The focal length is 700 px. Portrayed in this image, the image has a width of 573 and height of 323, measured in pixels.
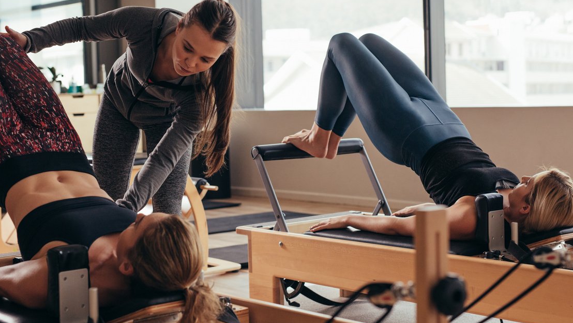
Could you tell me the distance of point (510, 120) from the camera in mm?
4569

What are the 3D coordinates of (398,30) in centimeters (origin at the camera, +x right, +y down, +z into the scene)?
(86, -100, 541)

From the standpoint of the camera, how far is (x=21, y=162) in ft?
6.14

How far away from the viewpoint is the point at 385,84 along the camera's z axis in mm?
2584

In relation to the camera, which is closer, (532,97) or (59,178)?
(59,178)

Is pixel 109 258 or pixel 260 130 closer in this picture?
pixel 109 258

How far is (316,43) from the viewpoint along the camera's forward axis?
20.0ft

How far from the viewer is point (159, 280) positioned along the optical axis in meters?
1.46

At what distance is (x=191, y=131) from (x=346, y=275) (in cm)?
67

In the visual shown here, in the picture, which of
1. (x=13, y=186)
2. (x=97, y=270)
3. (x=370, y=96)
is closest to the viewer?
(x=97, y=270)

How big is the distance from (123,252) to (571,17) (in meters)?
3.86

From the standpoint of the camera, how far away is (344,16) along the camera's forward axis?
19.2ft

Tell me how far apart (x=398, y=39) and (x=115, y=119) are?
357cm

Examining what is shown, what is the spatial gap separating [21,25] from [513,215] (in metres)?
5.29

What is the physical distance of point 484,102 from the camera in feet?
16.3

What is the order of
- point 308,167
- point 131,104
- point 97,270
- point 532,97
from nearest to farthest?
point 97,270 < point 131,104 < point 532,97 < point 308,167

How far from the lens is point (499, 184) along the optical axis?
2.27m

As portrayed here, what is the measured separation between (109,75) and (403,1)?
140 inches

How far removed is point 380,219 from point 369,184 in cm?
298

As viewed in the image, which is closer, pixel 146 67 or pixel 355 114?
pixel 146 67

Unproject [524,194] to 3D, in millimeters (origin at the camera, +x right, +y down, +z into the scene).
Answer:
(722, 100, 2144)

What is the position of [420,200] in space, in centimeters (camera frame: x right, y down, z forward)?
(95, 28, 503)

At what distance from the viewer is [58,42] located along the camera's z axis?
2026 millimetres
